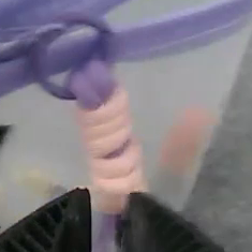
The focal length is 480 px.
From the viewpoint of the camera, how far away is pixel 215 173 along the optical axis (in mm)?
329

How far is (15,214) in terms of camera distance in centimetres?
31.4

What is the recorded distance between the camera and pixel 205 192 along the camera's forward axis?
0.32 meters

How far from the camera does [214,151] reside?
0.34 metres

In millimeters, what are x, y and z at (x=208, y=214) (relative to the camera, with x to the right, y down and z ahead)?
(53, 56, 312)

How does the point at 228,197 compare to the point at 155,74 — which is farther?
the point at 155,74

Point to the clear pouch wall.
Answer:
(207, 82)

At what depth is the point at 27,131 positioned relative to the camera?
35.2 cm

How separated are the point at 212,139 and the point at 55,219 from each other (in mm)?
240

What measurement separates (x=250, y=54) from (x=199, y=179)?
12.6 cm

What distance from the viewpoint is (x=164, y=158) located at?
34.3cm

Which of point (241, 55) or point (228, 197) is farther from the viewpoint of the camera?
point (241, 55)

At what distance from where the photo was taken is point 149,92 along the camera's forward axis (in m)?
0.38

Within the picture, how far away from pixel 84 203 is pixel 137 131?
0.24 m

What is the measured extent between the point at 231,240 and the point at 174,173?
59 mm

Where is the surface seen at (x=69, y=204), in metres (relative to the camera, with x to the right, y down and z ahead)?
(-0.014, 0.020, 0.122)

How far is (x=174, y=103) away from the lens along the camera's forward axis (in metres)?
0.38
